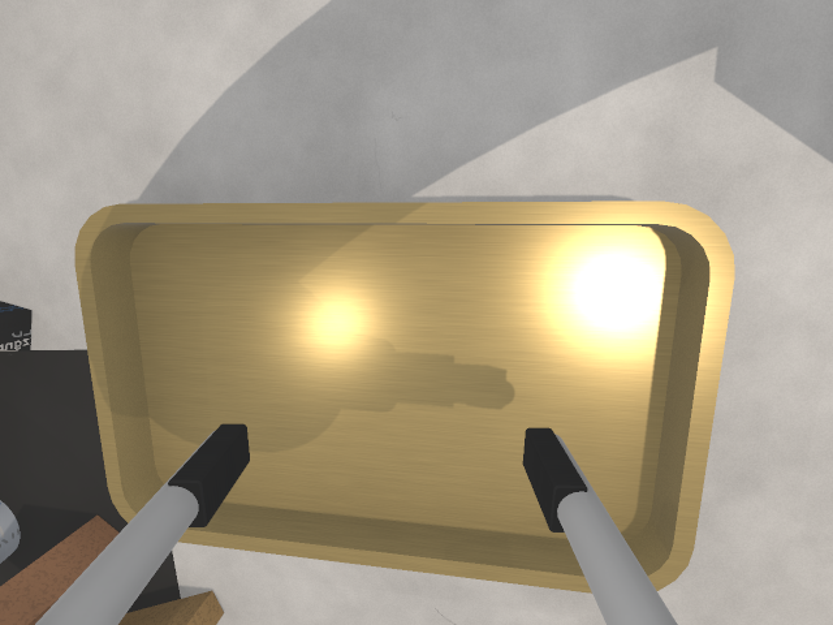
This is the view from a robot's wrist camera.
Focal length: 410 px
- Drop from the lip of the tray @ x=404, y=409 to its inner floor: 2.1 centimeters
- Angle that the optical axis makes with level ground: 76°
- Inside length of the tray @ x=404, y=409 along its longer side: 24.1 centimeters
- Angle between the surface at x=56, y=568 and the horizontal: 90°
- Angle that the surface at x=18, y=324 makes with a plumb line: 0°
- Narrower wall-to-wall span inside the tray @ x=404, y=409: 14.1 centimeters
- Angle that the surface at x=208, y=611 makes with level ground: 90°
